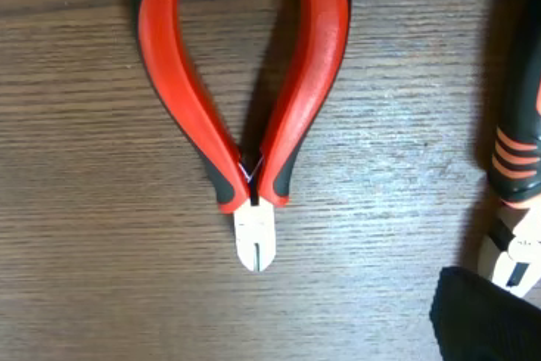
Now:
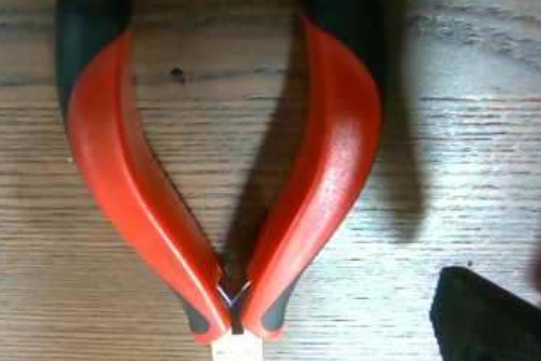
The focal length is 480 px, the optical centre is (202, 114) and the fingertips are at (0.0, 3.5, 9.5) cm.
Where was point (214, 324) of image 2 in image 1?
[238, 191]
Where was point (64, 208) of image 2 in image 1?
[121, 109]
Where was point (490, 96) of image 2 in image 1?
[422, 2]
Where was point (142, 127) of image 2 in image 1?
[183, 36]
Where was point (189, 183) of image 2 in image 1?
[216, 82]
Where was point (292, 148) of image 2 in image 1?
[289, 49]
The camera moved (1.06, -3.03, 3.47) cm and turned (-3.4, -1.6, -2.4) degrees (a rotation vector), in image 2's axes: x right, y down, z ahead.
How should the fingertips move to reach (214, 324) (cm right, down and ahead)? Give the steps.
Same point in image 1: (238, 191)
Lens distortion: small
With the camera's turn undone = (238, 191) rotated by (3.4, 1.6, 2.4) degrees = (249, 164)
Disparity in y = 164 - 324 = -160 px
Pixels from centre = 164 - 114 = 50 px
Depth = (focal length * move down - pixels from centre * move ahead) / disparity = (480 * (-3.03) - 50 * 3.47) / (-160) = (-1454.4 - 173.5) / (-160) = -1627.9 / (-160) = 10.2 cm
Right of the camera = (x - centre x) * depth / focal length = (214 - 202) * 10.2 / 480 = 0.3 cm
Down from the camera = (y - centre y) * depth / focal length = (324 - 114) * 10.2 / 480 = 4.5 cm
Offset = (right, down, depth) - fingertips = (0.3, 4.5, 10.2) - (0.0, 3.5, 9.5) = (0.3, 1.0, 0.7) cm
Is that point where the fingertips would close? maybe
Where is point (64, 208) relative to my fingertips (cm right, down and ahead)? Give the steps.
Same point in image 1: (121, 109)
Lens distortion: small
With the camera's turn undone = (121, 109) rotated by (3.4, 1.6, 2.4) degrees = (135, 77)
Disparity in y = 77 - 208 = -131 px
Pixels from centre = 77 - 114 = -37 px
Depth = (focal length * move down - pixels from centre * move ahead) / disparity = (480 * (-3.03) - (-37) * 3.47) / (-131) = (-1454.4 - (-128.39)) / (-131) = -1326.01 / (-131) = 10.1 cm
Right of the camera = (x - centre x) * depth / focal length = (64 - 202) * 10.1 / 480 = -2.9 cm
Down from the camera = (y - centre y) * depth / focal length = (208 - 114) * 10.1 / 480 = 2.0 cm
Offset = (right, down, depth) - fingertips = (-2.9, 2.0, 10.1) - (0.0, 3.5, 9.5) = (-2.9, -1.5, 0.6) cm
Is that point where the fingertips would close? maybe
